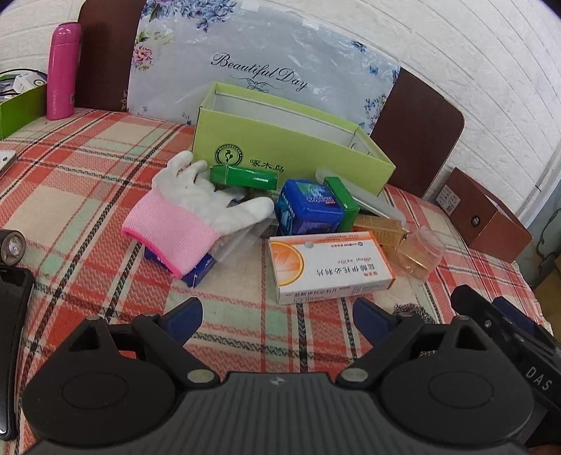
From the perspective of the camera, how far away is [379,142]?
0.480 m

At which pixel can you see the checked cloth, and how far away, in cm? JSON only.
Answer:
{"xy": [88, 168], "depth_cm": 25.8}

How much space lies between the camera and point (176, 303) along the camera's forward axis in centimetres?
19.0

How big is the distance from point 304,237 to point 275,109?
27.8 cm

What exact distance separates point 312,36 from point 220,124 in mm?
254

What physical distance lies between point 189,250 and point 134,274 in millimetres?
55

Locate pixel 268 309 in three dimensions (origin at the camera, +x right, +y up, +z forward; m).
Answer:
(-0.007, -0.061, 0.215)

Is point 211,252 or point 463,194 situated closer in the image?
point 211,252

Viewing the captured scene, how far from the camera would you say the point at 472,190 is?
0.461 metres

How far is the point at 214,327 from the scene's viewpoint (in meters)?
0.186

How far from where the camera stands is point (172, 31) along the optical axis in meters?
0.317

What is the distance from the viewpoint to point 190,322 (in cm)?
11.7

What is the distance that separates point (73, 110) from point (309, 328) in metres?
0.570

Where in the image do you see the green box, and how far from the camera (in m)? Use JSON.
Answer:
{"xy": [291, 147], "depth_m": 0.311}

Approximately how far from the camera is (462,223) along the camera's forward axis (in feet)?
1.584

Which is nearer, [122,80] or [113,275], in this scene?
[113,275]

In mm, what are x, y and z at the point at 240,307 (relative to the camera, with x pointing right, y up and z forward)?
(-30, -58, 208)

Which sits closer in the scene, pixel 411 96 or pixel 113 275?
pixel 113 275

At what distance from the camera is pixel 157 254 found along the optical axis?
0.598 feet
